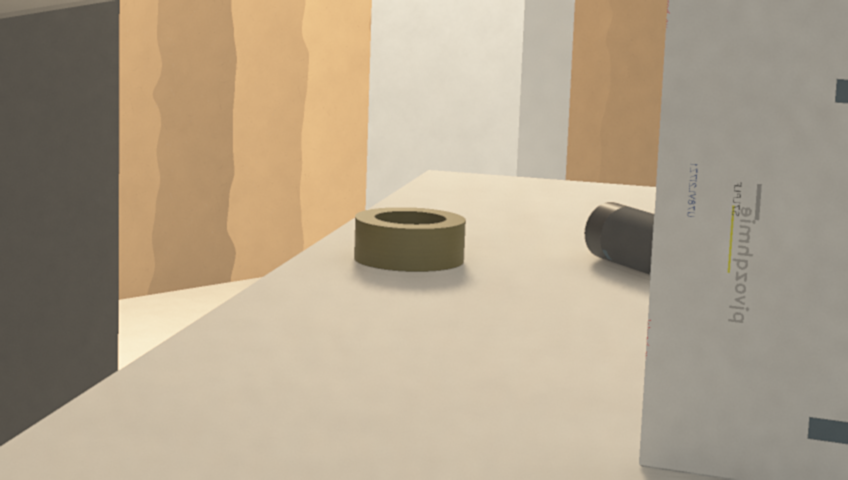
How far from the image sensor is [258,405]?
1.946ft

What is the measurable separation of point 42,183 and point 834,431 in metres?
1.400

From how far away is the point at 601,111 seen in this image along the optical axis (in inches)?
181.82

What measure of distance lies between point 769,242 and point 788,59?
0.052m

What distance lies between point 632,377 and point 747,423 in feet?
0.368

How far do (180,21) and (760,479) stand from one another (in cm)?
325.5

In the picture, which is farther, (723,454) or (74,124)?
(74,124)

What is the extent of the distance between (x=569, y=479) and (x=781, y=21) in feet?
0.469

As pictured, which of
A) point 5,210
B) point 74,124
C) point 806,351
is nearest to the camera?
point 806,351

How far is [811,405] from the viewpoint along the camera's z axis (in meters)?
0.524

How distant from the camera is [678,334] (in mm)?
534

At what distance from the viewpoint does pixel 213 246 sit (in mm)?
3850

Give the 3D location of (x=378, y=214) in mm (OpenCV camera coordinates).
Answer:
(-20, -11, 820)

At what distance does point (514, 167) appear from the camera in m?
2.550

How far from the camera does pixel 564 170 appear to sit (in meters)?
2.967

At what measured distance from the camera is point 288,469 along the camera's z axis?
53.2 cm

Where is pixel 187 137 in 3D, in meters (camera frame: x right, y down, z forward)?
(-0.480, -0.208, 3.756)

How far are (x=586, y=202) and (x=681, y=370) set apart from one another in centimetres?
44.1

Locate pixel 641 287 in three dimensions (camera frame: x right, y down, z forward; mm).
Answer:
(92, 20, 780)

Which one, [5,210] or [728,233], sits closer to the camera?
[728,233]

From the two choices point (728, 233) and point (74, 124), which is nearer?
point (728, 233)

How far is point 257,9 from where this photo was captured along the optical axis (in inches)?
150.49

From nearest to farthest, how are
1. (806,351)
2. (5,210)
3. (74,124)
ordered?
(806,351) → (5,210) → (74,124)
